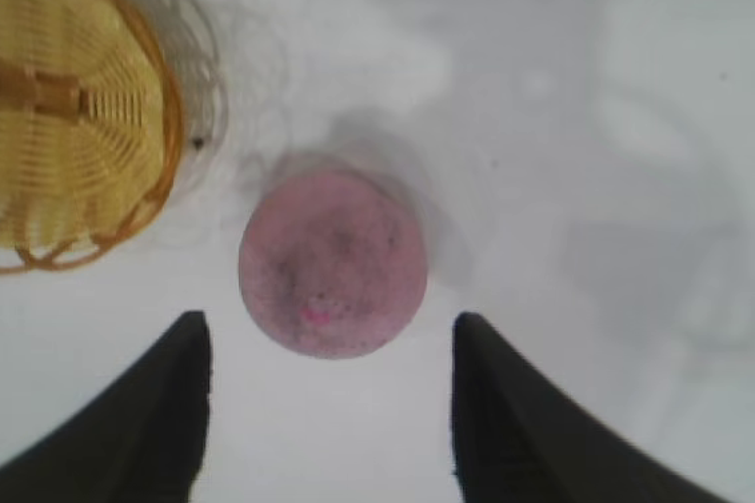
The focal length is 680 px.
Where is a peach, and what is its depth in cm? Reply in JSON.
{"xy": [331, 264], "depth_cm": 20.4}
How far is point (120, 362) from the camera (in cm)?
28.1
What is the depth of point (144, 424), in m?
0.084
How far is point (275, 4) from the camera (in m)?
0.231
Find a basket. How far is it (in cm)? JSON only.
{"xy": [23, 132], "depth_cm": 25.1}
